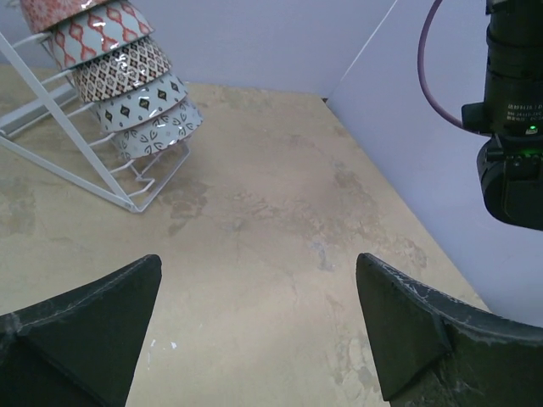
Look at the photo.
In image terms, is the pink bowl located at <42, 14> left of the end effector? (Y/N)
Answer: Y
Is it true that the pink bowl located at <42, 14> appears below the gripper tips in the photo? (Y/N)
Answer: N.
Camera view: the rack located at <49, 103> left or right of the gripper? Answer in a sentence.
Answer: To reach the rack, the hand has to go left.
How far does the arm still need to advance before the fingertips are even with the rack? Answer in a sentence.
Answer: Along the gripper's pointing direction, the rack lies ahead of the fingertips by 228 millimeters.
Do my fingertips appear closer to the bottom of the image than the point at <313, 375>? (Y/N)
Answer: N.
